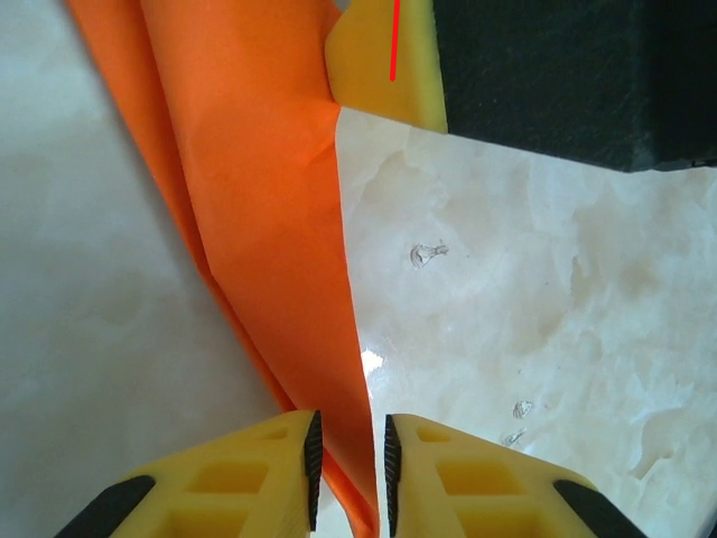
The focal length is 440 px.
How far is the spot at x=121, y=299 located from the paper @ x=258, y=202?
4 centimeters
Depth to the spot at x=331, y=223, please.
11 centimeters
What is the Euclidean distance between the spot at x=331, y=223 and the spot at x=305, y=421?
5 centimeters
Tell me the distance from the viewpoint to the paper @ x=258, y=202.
10 centimeters
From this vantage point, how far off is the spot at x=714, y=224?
22 centimeters
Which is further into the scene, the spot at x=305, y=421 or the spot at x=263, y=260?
the spot at x=263, y=260
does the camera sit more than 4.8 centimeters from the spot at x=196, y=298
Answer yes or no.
yes
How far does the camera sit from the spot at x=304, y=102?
10 centimeters
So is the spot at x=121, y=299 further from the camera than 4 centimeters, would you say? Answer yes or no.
yes
